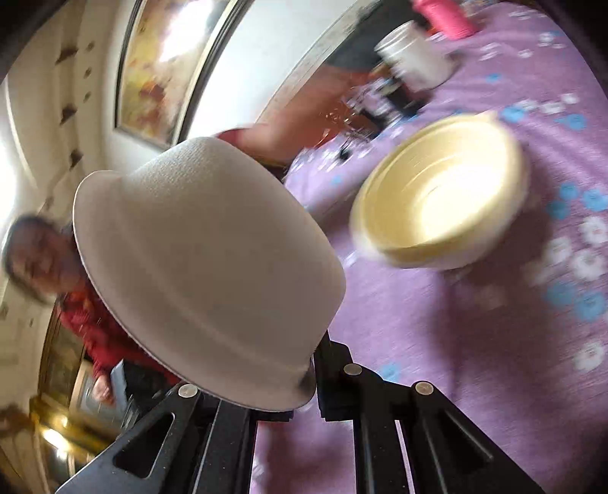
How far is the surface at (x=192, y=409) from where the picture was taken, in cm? The depth is 5.8 cm.
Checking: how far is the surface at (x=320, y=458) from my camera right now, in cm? Approximately 18.1 cm.
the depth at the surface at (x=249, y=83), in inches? Somewhere near 53.0 in.
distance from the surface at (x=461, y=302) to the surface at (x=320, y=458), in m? Roughly 0.208 m.
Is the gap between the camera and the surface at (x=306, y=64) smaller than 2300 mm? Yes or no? Yes.
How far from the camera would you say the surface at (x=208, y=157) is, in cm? It's 6.8 cm away.
